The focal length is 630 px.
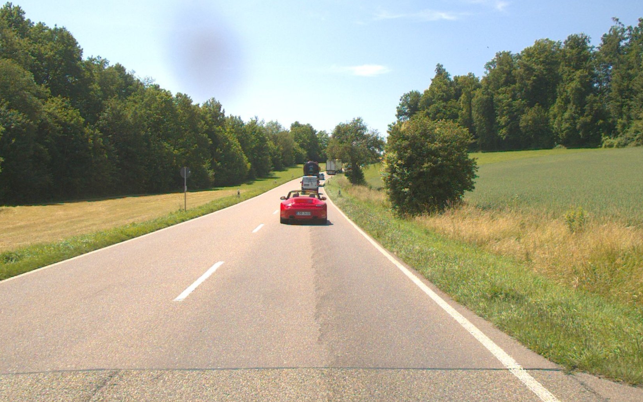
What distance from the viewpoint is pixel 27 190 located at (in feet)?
259

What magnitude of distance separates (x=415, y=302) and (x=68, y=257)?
897 cm

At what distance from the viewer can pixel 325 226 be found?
23.4 m

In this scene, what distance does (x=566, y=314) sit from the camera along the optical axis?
759 cm

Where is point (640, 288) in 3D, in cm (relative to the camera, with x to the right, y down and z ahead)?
(570, 148, 1130)

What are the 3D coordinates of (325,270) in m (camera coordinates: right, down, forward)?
(0.07, 1.22, 11.69)

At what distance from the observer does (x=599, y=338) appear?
20.2ft

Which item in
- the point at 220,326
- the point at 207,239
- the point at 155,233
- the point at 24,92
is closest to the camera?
the point at 220,326

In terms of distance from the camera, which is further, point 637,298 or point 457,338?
point 637,298

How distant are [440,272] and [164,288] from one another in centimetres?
446

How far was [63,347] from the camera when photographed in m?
6.23

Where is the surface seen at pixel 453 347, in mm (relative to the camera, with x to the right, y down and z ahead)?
(1283, 1351, 6169)

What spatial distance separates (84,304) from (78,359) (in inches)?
122

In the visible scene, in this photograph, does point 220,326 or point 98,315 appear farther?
point 98,315

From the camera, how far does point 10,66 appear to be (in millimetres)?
78857

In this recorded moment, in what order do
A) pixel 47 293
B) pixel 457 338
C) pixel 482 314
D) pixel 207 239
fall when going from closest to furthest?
pixel 457 338, pixel 482 314, pixel 47 293, pixel 207 239

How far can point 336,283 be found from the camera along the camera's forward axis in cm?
1008

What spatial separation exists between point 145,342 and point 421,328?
9.50ft

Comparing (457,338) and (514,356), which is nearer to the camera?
(514,356)

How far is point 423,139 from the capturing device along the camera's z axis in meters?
33.5

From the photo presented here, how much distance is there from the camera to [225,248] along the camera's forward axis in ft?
50.8

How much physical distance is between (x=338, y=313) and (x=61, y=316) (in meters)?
3.41

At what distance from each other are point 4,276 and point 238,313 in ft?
19.1
